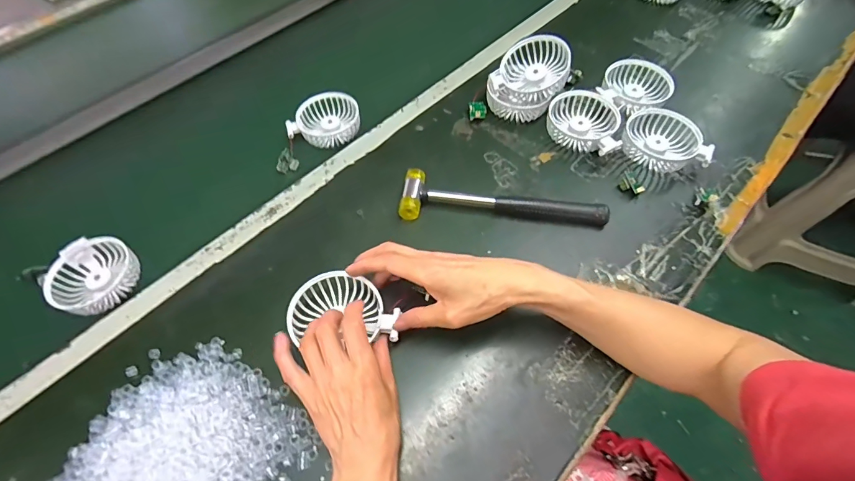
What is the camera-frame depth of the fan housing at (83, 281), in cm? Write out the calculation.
Edge pixels: (38, 278), (140, 278)
Actual size parallel to the image plane ≈ 12.0 cm
Apparent size = 140 − 38 = 102 px
Focal length ≈ 400 px
Depth = focal length × actual size ÷ apparent size = 400 × 12.0 ÷ 102 = 47.1 cm
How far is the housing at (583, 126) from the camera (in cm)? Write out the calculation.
Edge pixels: (546, 122), (621, 122)
Actual size parallel to the image plane ≈ 10.1 cm
Apparent size = 621 − 546 = 75 px
Depth = focal length × actual size ÷ apparent size = 400 × 10.1 ÷ 75 = 53.9 cm
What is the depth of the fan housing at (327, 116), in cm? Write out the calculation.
Edge pixels: (285, 121), (360, 120)
Actual size parallel to the image plane ≈ 11.1 cm
Apparent size = √((360 − 285)² + (121 − 120)²) = 75 px
Depth = focal length × actual size ÷ apparent size = 400 × 11.1 ÷ 75 = 59.2 cm
